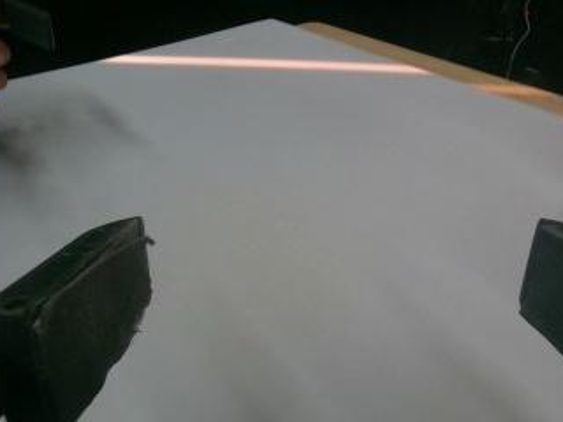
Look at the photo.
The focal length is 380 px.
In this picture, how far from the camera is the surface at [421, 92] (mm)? 412 mm
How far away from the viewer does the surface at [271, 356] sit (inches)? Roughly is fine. 8 in
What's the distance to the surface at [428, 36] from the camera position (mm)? 1645 mm
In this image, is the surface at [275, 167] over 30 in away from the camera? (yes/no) No
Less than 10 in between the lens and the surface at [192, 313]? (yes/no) Yes
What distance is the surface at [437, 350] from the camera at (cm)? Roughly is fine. 19 cm
